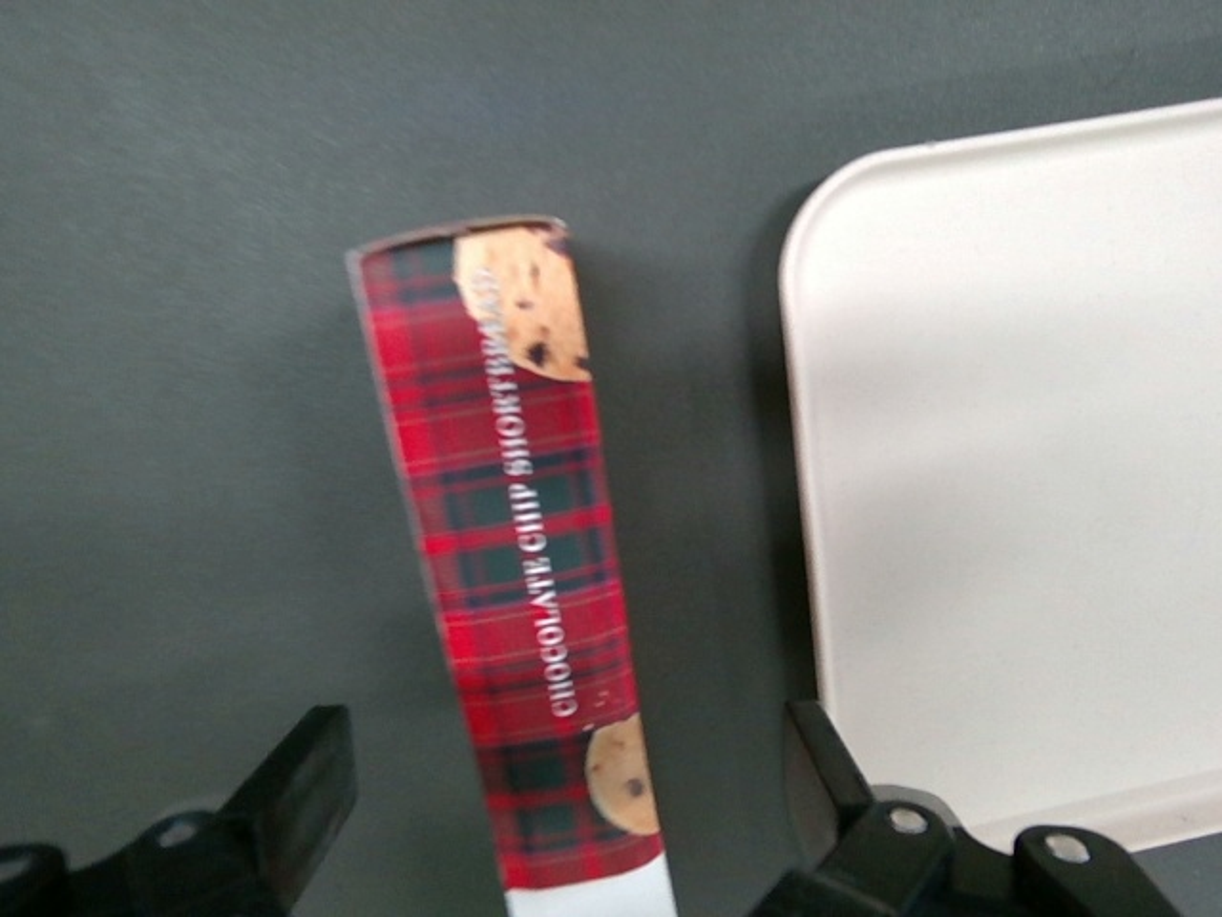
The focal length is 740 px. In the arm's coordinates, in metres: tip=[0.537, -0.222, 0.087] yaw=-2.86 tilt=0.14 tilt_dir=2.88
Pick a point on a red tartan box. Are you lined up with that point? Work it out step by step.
Red tartan box: at (516, 574)
Going straight down, the gripper lands at: (561, 705)
Error right in the picture: about -0.008 m
Error up in the picture: about 0.034 m
Picture right, in the arm's axes = (cos(yaw), sin(yaw)) = (cos(-2.86), sin(-2.86)) = (-0.961, -0.278)
Picture up, in the arm's axes = (-sin(yaw), cos(yaw)) = (0.278, -0.961)
Move = error right * picture right + error up * picture up = -0.008 * (-0.961, -0.278) + 0.034 * (0.278, -0.961) = (0.017, -0.030) m
New position = tip + move = (0.537, -0.222) + (0.017, -0.030) = (0.554, -0.252) m
Distance to move = sqrt(0.017^2 + (-0.030)^2) = 0.034 m
Lined up (within 0.02 m)? 0.034 >= 0.02, so no
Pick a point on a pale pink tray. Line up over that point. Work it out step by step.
Pale pink tray: at (1011, 478)
Going straight down, the gripper lands at: (561, 705)
Error right in the picture: about 0.158 m
Error up in the picture: about 0.025 m
Picture right, in the arm's axes = (cos(yaw), sin(yaw)) = (cos(-2.86), sin(-2.86)) = (-0.961, -0.278)
Picture up, in the arm's axes = (-sin(yaw), cos(yaw)) = (0.278, -0.961)
Move = error right * picture right + error up * picture up = 0.158 * (-0.961, -0.278) + 0.025 * (0.278, -0.961) = (-0.145, -0.068) m
New position = tip + move = (0.537, -0.222) + (-0.145, -0.068) = (0.392, -0.290) m
Distance to move = sqrt((-0.145)^2 + (-0.068)^2) = 0.160 m
Lined up before the move (within 0.02 m)? 0.160 >= 0.02, so no
